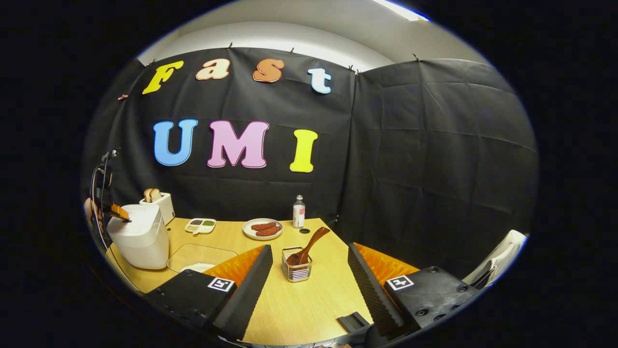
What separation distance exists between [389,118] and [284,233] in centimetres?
102.1

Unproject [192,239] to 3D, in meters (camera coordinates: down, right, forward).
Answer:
(0.311, -0.526, 0.494)

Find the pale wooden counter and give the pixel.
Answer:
(309,309)

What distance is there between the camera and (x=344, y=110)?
1.117 meters

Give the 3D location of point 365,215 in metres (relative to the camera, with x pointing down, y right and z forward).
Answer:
(0.287, 0.386, 1.004)

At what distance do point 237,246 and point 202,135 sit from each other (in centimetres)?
70.7

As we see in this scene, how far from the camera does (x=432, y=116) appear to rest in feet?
2.021

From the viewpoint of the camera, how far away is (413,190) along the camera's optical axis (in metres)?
0.740

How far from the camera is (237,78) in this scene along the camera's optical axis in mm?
713

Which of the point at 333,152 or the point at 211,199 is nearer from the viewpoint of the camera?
the point at 211,199

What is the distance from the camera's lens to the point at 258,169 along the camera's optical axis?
901mm

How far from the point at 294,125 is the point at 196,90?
28.73 inches

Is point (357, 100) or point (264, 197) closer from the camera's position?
point (264, 197)

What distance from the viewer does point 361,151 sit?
1.067 metres

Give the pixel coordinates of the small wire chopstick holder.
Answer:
(296, 265)

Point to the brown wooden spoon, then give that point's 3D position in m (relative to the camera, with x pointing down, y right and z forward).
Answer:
(308, 245), at (0.221, -0.005, 0.415)

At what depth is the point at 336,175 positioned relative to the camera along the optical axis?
3.807ft

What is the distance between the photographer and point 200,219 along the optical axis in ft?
2.231

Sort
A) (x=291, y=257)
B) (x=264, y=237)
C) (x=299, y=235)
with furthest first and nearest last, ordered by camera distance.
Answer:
(x=299, y=235)
(x=264, y=237)
(x=291, y=257)

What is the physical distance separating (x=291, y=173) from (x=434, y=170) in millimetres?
871
